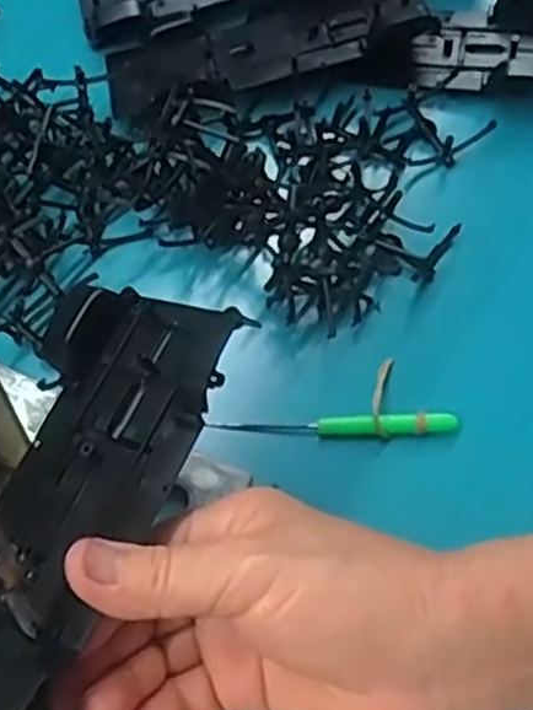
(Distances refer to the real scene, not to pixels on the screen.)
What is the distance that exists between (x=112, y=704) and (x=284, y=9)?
1.365 ft

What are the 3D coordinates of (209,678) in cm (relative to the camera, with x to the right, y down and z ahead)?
(-2.0, 11.2, 29.0)

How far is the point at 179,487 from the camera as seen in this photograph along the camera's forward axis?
0.37m

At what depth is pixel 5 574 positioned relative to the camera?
0.803 feet

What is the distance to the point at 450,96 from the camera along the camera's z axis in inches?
19.79

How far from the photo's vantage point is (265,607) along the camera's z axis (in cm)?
24.8

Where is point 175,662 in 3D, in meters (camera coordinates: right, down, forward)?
(-0.032, 0.107, 0.292)

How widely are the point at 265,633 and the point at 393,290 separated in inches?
9.14

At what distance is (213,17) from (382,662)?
410 millimetres

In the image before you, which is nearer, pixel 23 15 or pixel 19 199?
pixel 19 199

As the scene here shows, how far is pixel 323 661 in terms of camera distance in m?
0.25

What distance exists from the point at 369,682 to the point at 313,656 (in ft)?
0.06

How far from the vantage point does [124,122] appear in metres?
0.48

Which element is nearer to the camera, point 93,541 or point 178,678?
point 93,541

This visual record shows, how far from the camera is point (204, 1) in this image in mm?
510

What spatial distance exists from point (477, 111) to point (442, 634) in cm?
34.8

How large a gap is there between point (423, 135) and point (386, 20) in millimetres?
68

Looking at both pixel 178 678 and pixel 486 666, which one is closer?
pixel 486 666

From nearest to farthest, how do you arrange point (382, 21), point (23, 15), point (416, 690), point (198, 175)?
point (416, 690) < point (198, 175) < point (382, 21) < point (23, 15)

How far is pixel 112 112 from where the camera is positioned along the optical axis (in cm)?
48.5

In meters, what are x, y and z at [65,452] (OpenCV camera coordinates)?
(-0.074, 0.036, 0.305)

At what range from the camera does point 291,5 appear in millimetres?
517

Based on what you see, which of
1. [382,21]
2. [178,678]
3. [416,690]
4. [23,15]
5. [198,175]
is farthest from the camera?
[23,15]
